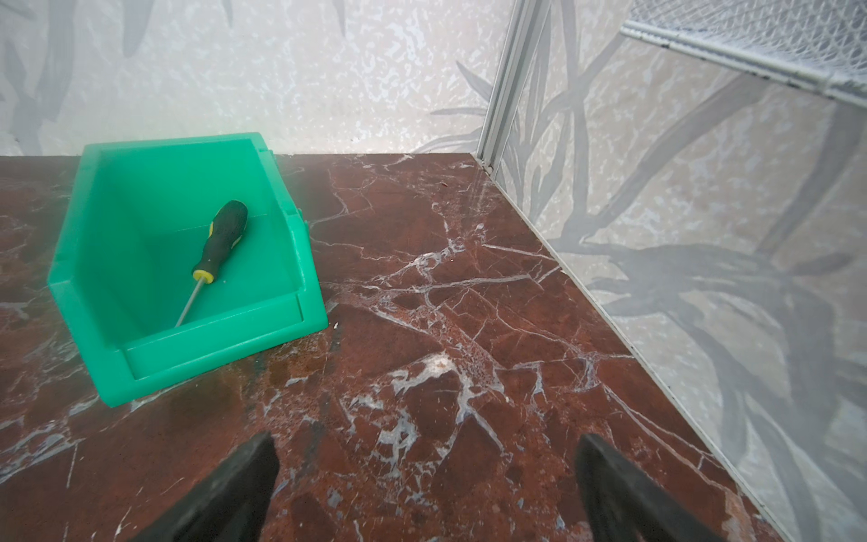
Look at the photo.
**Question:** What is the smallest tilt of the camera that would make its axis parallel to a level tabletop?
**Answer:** 44 deg

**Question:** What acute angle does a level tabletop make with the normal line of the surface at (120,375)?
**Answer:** 38 deg

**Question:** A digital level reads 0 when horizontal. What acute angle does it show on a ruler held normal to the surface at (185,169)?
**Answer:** 0 deg

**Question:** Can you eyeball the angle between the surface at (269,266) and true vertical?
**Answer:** 88 deg

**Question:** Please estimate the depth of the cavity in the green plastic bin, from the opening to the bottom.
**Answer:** 76 mm

